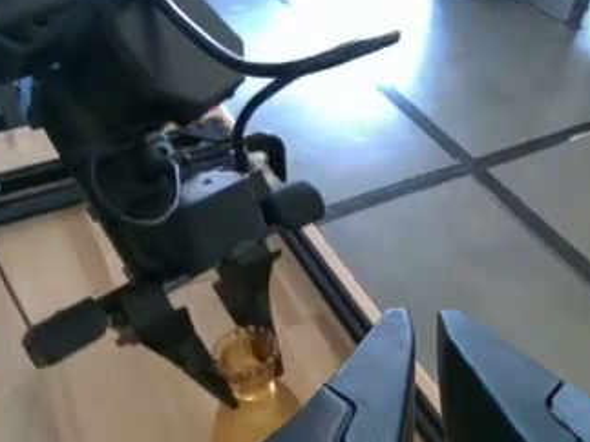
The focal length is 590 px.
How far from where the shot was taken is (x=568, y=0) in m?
3.269

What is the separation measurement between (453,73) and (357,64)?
0.453 m

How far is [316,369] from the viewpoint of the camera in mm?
562

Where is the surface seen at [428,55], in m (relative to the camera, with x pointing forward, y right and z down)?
(2.843, 0.652, -0.802)

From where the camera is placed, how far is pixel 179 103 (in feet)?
0.940

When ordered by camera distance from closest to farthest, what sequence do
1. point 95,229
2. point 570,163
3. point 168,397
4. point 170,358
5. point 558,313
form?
point 170,358, point 168,397, point 95,229, point 558,313, point 570,163

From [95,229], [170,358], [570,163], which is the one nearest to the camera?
[170,358]

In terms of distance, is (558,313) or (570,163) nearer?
(558,313)

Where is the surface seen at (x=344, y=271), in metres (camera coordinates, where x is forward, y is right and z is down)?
(0.645, 0.055, 0.055)

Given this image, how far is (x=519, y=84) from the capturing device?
8.660 feet

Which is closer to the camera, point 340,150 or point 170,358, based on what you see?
point 170,358

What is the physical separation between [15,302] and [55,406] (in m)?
0.181

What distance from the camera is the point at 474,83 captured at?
2657mm

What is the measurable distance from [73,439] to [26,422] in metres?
0.087

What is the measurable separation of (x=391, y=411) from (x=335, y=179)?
2.074 metres

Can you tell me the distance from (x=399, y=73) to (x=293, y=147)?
2.525 ft

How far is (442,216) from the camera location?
1.965 meters

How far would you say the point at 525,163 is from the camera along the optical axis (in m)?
2.185

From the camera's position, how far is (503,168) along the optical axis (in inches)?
85.31

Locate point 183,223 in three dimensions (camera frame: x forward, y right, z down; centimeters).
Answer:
(30.4, -5.3, 0.2)

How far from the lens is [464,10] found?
324.8 cm

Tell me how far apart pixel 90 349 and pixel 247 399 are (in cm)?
22.8

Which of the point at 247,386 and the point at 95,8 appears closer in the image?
the point at 95,8
